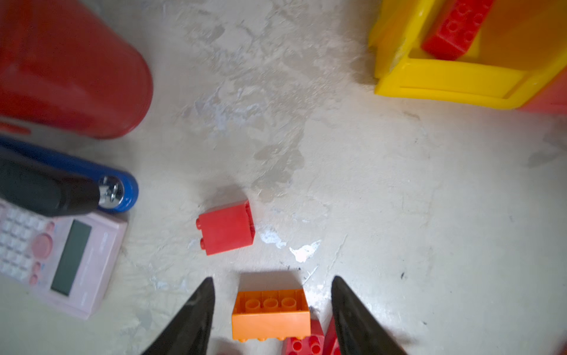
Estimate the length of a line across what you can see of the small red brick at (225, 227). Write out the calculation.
True size ≈ 3.3 cm
Edge pixels: (221, 208), (231, 250)
Apparent size = √((231 − 221)² + (250 − 208)²) = 43 px
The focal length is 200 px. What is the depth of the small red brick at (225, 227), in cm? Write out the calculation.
Distance = focal length × true size / apparent size = 200 × 3.3 / 43 = 15.3 cm
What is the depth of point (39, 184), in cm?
13.1
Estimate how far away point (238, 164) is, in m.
0.191
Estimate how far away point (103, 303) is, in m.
0.188
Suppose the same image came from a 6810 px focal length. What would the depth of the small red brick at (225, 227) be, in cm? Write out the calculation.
Distance = focal length × true size / apparent size = 6810 × 3.3 / 43 = 522.6 cm
